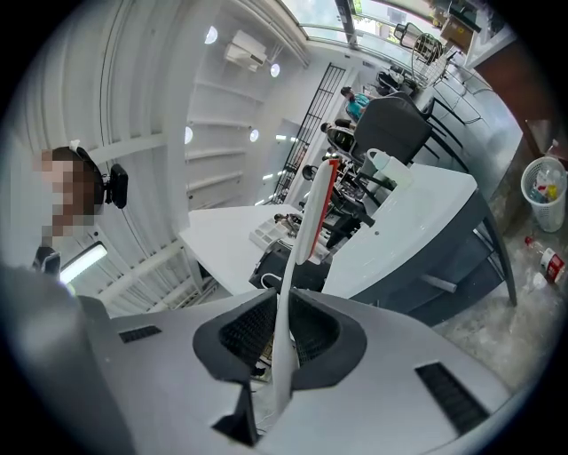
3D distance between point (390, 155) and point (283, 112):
258.7 in
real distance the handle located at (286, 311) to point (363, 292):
17.1 in
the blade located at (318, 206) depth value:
4.8 in
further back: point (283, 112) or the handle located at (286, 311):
point (283, 112)
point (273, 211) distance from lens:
180.9 in
